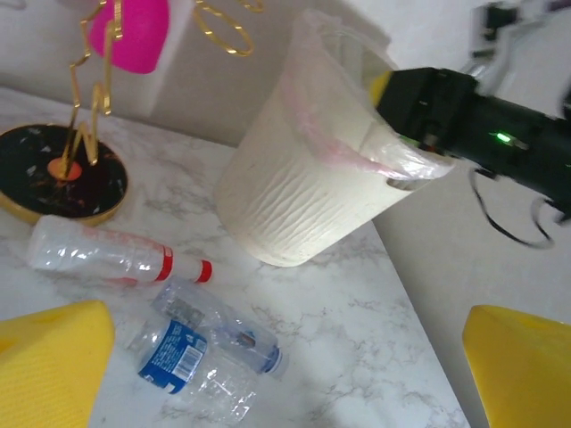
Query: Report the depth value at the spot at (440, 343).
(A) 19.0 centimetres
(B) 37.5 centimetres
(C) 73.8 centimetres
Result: (C) 73.8 centimetres
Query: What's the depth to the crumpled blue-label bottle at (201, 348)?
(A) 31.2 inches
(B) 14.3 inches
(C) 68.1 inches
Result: (B) 14.3 inches
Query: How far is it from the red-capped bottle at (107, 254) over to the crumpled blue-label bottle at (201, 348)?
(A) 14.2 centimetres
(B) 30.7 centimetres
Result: (A) 14.2 centimetres
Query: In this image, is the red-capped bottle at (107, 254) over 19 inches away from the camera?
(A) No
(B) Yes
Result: (A) No
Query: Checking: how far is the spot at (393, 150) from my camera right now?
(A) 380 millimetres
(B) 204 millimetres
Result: (A) 380 millimetres
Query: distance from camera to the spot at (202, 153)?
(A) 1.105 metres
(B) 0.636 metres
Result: (B) 0.636 metres
